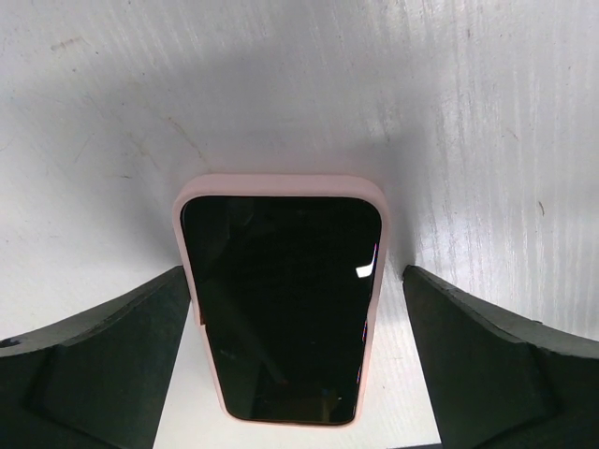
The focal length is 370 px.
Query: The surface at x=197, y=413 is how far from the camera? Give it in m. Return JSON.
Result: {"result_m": 0.229}
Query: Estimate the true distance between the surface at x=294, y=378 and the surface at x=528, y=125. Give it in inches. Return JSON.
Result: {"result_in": 5.6}
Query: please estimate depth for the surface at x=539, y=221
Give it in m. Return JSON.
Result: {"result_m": 0.134}
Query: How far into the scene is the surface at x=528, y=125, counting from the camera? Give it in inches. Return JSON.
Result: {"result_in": 4.5}
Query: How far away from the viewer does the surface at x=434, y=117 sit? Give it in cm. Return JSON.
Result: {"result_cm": 11.4}
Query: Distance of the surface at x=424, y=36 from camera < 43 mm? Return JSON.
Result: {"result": false}
